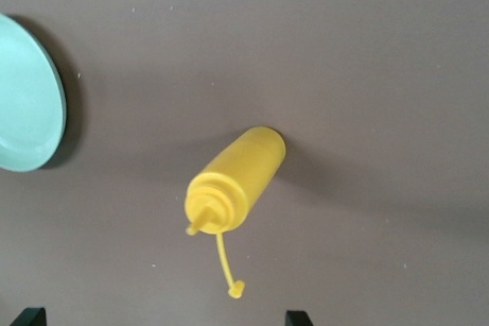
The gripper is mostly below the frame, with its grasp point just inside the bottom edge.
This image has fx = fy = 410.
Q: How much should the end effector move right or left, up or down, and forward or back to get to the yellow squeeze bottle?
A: Right 3.0 cm, up 3.0 cm, forward 12.4 cm.
